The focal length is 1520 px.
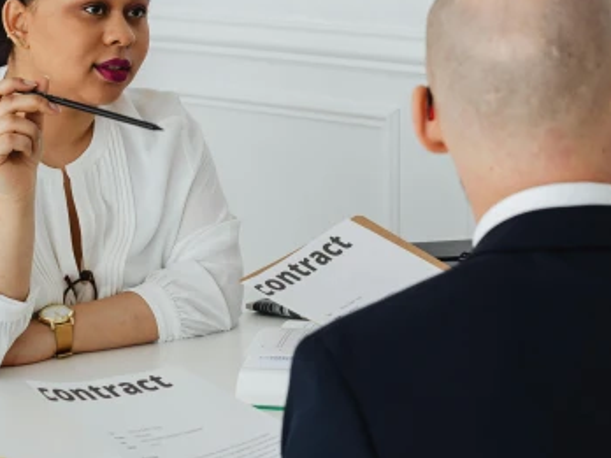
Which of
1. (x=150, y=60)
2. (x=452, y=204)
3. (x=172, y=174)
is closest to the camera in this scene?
(x=172, y=174)

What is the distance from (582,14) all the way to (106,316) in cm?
119

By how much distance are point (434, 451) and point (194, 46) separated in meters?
3.06

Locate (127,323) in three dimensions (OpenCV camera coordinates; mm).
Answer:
(-249, 133, 2185)

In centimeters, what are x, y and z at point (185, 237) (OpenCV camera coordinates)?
(-19, 1, 239)

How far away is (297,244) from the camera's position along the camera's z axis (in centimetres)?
388

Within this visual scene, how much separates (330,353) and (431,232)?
2520 millimetres

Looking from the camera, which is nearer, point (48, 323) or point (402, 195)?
point (48, 323)

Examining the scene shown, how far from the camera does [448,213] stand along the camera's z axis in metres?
3.49

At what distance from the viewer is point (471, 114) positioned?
1143 millimetres

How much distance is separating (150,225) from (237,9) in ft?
5.32

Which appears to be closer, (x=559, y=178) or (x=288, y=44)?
(x=559, y=178)

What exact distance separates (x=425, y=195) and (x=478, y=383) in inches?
99.8

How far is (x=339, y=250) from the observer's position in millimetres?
2191

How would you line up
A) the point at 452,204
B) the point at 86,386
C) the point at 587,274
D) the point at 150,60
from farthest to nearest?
the point at 150,60, the point at 452,204, the point at 86,386, the point at 587,274

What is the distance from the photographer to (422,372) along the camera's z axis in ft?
3.33

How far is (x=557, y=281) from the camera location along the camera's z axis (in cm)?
105

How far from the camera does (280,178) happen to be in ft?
12.7

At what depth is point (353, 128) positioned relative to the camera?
366 centimetres

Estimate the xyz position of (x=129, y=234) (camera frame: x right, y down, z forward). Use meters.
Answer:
(-0.27, 0.01, 2.35)

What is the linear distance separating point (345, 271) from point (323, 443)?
3.69 ft

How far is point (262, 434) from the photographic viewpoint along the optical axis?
1.77 meters

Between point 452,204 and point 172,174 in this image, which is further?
point 452,204
